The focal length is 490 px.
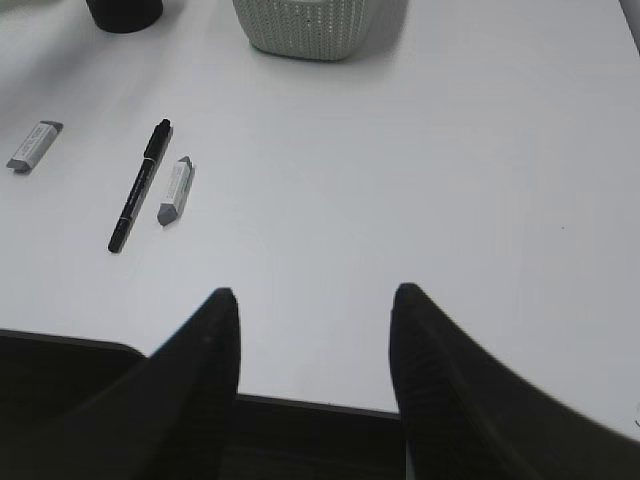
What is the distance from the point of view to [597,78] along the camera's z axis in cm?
48.9

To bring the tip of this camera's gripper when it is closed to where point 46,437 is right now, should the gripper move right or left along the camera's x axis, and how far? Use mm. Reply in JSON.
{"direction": "left", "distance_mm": 34}

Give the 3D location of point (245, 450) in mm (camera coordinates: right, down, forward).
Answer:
(-48, 144, 312)

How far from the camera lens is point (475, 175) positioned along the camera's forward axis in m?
0.423

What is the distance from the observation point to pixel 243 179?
0.424 metres

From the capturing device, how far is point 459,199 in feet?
1.343

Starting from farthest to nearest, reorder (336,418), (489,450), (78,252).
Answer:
1. (78,252)
2. (336,418)
3. (489,450)

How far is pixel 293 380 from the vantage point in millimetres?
329

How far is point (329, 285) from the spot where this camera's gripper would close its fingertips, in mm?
246

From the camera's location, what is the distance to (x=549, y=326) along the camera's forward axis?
34.8cm

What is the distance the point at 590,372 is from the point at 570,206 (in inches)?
5.42

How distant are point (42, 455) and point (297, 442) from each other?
0.281 meters

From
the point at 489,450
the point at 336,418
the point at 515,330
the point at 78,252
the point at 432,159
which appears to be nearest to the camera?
the point at 489,450

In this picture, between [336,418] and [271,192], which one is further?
[271,192]

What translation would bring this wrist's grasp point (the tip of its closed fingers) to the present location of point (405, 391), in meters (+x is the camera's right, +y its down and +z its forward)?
(0.019, 0.012, -0.013)

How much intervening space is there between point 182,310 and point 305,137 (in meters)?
0.190

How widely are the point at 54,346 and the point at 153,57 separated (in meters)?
0.307

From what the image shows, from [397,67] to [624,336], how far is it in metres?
0.314

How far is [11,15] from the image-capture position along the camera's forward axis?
0.554m

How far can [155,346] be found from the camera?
343 millimetres

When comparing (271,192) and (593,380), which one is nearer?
(593,380)

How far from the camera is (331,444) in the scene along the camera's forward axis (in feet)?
1.030

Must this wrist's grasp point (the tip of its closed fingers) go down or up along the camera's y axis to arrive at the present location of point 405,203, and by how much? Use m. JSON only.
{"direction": "up", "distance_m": 0.041}

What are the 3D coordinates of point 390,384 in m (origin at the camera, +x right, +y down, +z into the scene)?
(0.045, 0.108, 0.327)

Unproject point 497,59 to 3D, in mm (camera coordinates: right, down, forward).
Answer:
(179, -166, 506)

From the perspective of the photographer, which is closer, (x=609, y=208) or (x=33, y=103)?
(x=609, y=208)

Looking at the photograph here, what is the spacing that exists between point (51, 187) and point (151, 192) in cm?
8.6
